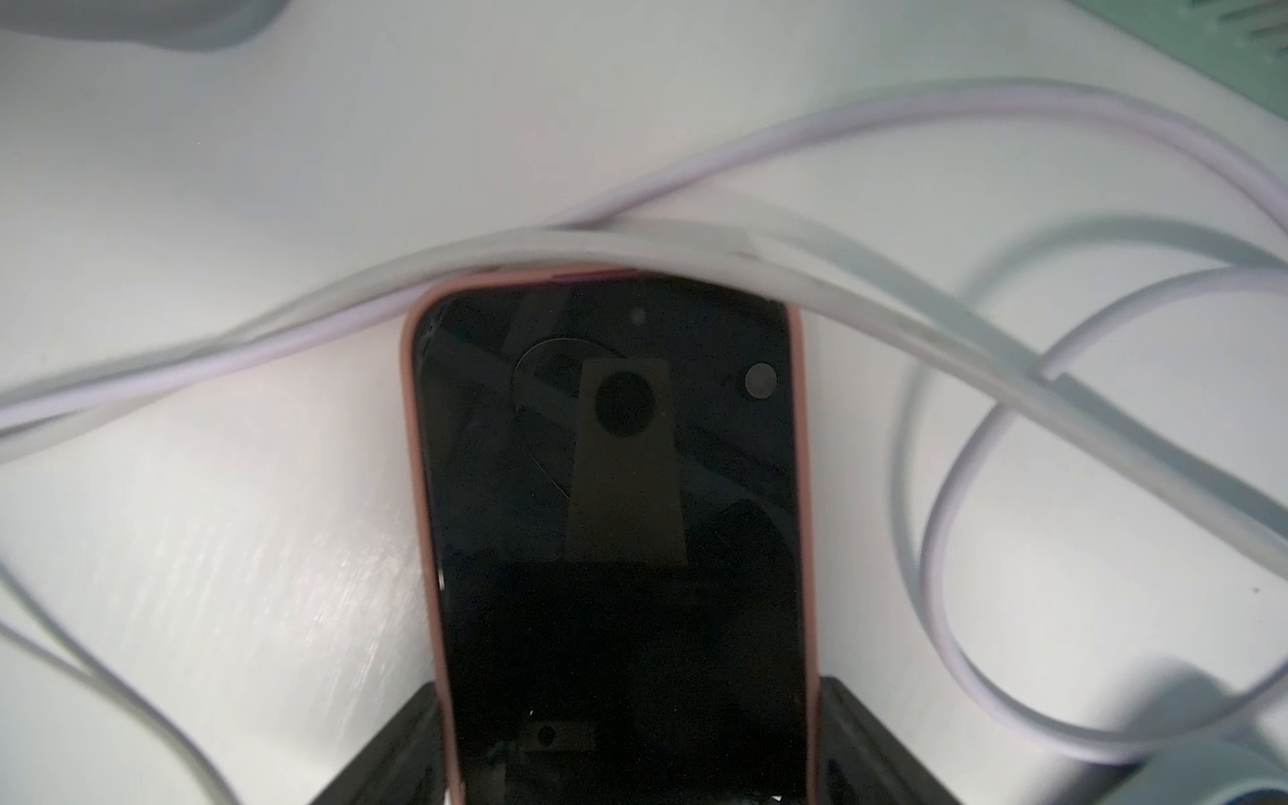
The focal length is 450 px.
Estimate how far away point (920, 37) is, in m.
0.087
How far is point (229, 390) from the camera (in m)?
0.087
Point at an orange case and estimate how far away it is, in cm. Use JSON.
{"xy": [597, 270], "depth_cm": 8.3}
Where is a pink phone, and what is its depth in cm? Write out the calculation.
Position in the image: (592, 594)
Edge pixels: (421, 547), (809, 529)
Span in the image = √((809 - 421)² + (547 - 529)²) = 388 px
Physical span ≈ 7.4 cm
Distance = focal length · physical span / span in the image = 450 · 7.4 / 388 = 8.6 cm
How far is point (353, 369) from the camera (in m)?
0.087
